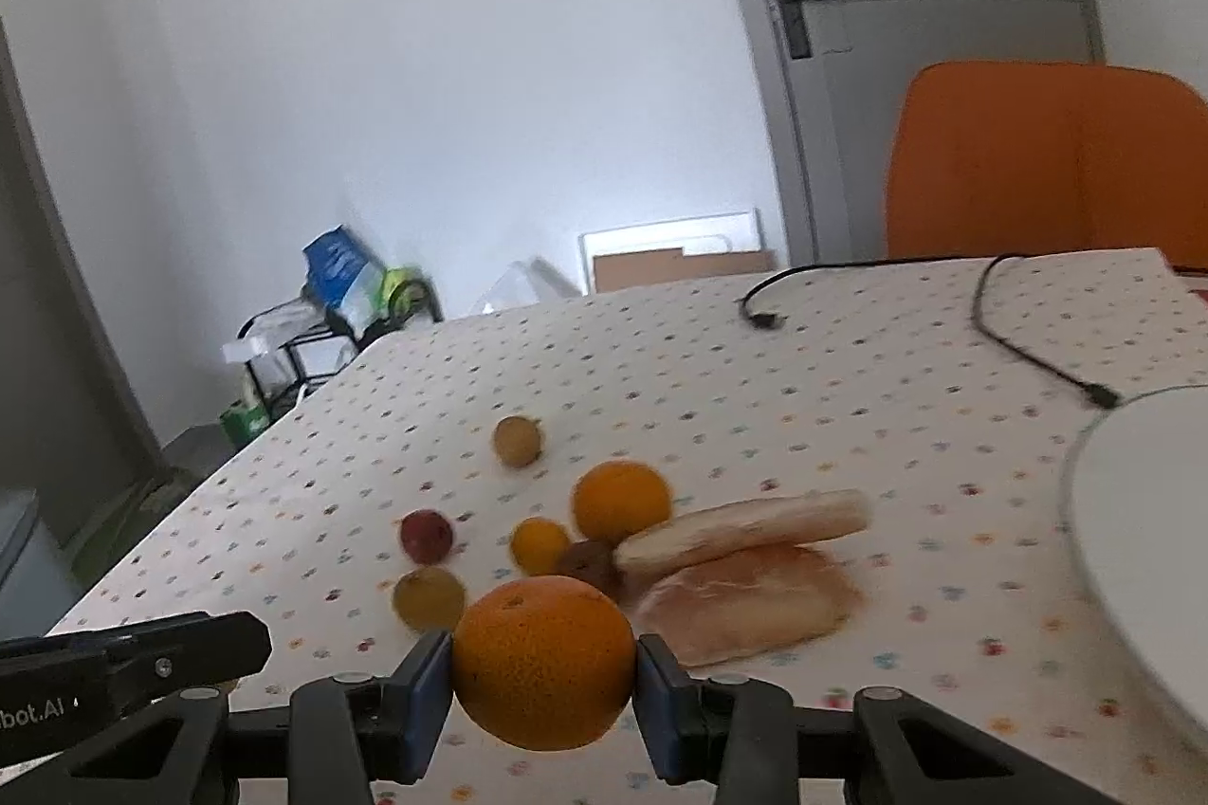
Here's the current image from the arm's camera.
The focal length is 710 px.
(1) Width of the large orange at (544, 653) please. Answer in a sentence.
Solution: To grasp the large orange at (544, 653), the gripper must open about 3.2cm.
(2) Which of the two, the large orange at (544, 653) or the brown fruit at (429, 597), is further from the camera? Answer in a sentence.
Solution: As for the large orange at (544, 653) and the brown fruit at (429, 597), the farther away is the brown fruit.
